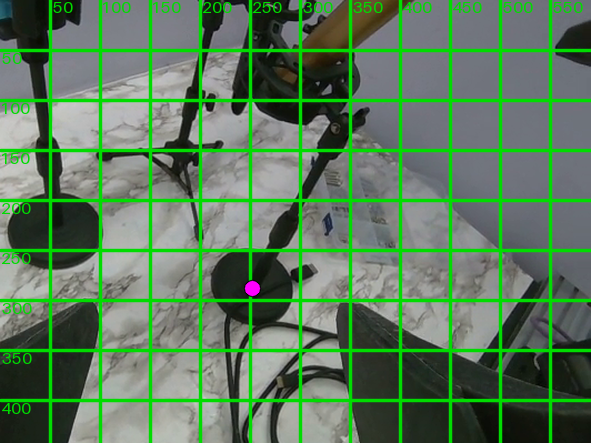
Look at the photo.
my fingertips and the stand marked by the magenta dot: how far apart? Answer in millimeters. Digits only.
408
